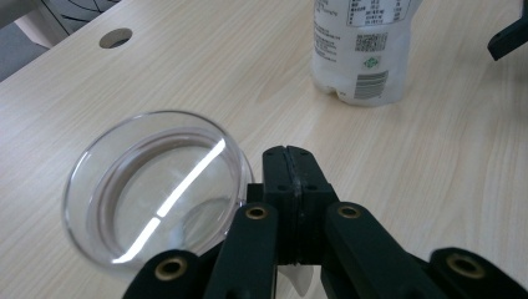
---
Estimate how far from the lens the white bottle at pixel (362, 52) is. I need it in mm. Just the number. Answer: 201
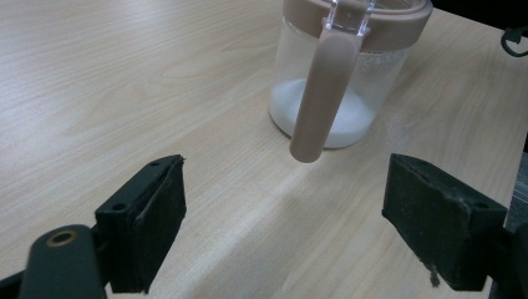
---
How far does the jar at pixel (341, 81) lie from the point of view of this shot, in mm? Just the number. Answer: 118
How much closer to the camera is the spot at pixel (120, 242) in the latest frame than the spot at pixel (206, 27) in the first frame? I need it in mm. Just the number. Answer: 308
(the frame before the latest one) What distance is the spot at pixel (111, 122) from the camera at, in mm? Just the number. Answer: 289
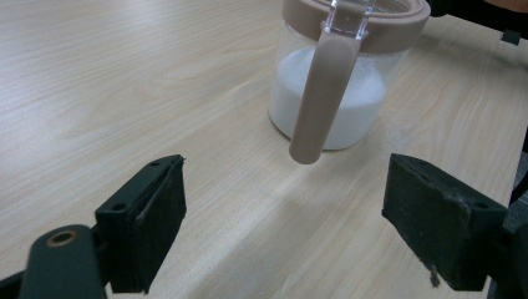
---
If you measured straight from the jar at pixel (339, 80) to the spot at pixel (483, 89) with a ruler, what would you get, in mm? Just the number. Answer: 255
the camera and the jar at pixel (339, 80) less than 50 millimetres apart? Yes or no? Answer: no
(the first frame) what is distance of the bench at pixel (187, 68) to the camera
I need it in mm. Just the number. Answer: 324
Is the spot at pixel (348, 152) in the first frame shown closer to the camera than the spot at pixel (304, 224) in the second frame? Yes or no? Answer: no
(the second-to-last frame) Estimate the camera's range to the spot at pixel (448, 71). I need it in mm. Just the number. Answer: 292
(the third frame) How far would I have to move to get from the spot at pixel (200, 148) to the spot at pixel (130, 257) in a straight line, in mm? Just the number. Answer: 122
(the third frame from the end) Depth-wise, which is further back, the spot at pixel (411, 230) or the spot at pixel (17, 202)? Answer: spot at pixel (17, 202)
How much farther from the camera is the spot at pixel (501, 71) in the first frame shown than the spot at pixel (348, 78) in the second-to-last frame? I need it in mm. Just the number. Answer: 142
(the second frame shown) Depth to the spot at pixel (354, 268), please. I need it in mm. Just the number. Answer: 138
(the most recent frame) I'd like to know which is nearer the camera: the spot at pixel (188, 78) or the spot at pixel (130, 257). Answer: spot at pixel (130, 257)
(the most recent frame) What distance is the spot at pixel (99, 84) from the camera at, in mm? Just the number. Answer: 218
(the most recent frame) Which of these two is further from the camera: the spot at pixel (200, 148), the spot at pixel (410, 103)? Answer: spot at pixel (410, 103)
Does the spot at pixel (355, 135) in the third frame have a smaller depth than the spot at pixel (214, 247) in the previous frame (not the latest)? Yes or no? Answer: no
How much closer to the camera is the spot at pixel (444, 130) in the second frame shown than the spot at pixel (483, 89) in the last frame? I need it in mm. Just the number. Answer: 56
